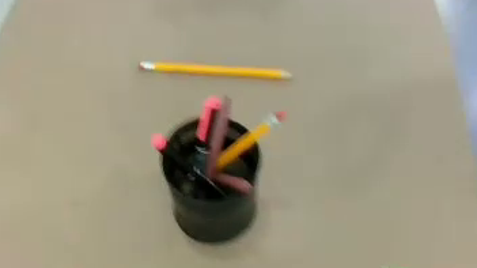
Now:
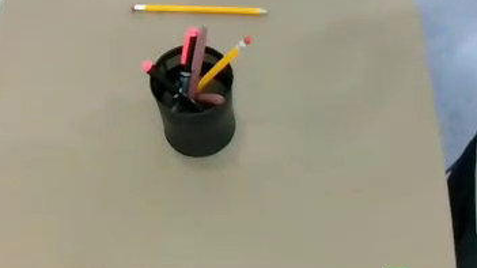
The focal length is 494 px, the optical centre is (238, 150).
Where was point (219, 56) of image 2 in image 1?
[243, 131]
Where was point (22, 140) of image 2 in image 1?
[9, 215]
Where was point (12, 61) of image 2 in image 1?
[2, 121]
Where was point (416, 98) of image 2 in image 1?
[457, 177]
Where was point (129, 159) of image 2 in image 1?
[133, 245]
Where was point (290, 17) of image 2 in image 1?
[317, 82]
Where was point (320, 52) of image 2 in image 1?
[351, 123]
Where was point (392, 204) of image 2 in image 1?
out of view
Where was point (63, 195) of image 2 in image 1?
out of view
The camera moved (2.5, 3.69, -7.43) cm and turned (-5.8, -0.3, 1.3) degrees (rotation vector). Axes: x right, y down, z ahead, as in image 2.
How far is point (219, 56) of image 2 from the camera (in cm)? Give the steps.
In image 1: (243, 131)
Lens distortion: small
Without the rotation = (243, 131) rotated by (5.8, 0.3, -1.3) degrees = (245, 80)
Parallax in x = 245 − 219 = 26 px
Pixels from centre = 245 − 238 = 7 px
Depth = (focal length × move right − pixels from centre × move ahead) / parallax = (494 × 2.5 − 7 × (-7.43)) / 26 = (1235 − (-52.01)) / 26 = 1287.01 / 26 = 49.5 cm
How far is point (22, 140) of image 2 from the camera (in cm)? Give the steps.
In image 1: (9, 215)
Lens distortion: too large to triangulate
Estimated depth ≈ 56.0 cm
